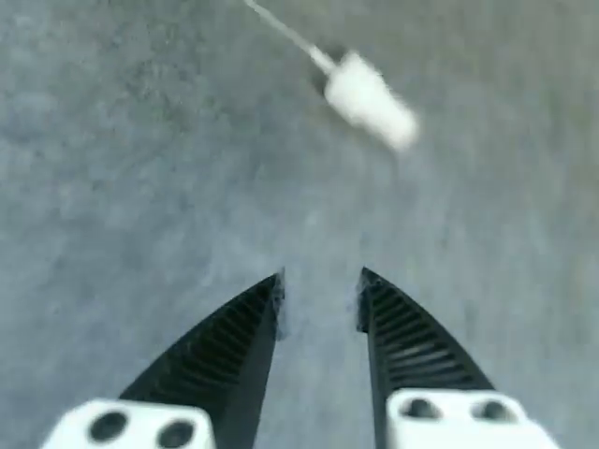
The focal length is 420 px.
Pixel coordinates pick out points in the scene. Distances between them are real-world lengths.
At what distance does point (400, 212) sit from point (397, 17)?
0.305 feet

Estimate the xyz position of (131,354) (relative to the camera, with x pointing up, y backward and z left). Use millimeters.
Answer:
(-55, -181, 71)

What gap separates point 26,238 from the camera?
190mm

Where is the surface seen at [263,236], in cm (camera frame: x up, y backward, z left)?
(-0.5, -18.7, 1.6)

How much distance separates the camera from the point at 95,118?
0.197 meters

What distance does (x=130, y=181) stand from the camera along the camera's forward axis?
7.56 inches

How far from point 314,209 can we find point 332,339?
5.7 centimetres

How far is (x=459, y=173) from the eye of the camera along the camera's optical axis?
7.42 inches

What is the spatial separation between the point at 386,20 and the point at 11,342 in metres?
0.222

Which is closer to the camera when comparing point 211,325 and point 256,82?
point 211,325

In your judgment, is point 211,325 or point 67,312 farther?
point 67,312

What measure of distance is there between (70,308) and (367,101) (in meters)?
0.157

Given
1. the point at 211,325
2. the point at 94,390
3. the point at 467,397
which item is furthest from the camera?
the point at 94,390

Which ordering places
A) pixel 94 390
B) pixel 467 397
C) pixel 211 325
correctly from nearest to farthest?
pixel 467 397 < pixel 211 325 < pixel 94 390

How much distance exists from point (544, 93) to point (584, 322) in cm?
10.2

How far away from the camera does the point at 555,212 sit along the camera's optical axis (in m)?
0.185

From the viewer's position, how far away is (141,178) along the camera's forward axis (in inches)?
7.57

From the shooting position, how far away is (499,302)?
180mm

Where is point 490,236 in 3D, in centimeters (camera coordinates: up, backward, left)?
(-0.5, -18.4, -8.3)

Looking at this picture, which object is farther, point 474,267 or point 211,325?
point 474,267

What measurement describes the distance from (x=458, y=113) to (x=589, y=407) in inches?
5.35

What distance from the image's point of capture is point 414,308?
0.364 ft

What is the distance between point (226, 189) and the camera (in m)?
0.190
